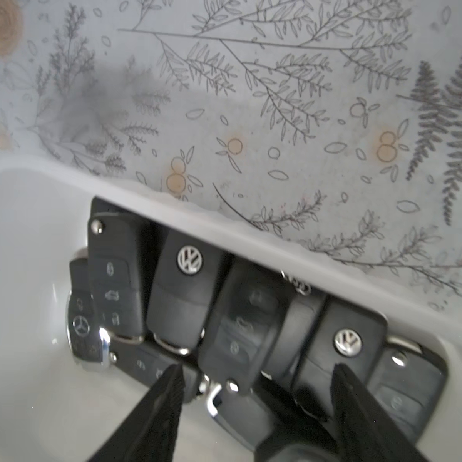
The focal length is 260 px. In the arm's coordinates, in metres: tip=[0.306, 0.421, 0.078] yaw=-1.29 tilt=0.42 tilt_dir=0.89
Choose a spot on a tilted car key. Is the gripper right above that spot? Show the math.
Tilted car key: at (243, 327)
Going straight down, the gripper lands at: (271, 343)
Gap right in the picture: about -0.013 m
Gap up in the picture: about 0.006 m
Picture right, in the arm's axes = (cos(yaw), sin(yaw)) = (cos(-1.29), sin(-1.29)) = (0.277, -0.961)
Picture up, in the arm's axes = (-sin(yaw), cos(yaw)) = (0.961, 0.277)
Move = gap right * picture right + gap up * picture up = -0.013 * (0.277, -0.961) + 0.006 * (0.961, 0.277) = (0.002, 0.014) m
New position = tip + move = (0.306, 0.421) + (0.002, 0.014) = (0.308, 0.435) m
Length of the move = sqrt(0.002^2 + 0.014^2) = 0.014 m
Lined up (within 0.02 m)? 0.014 < 0.02, so yes
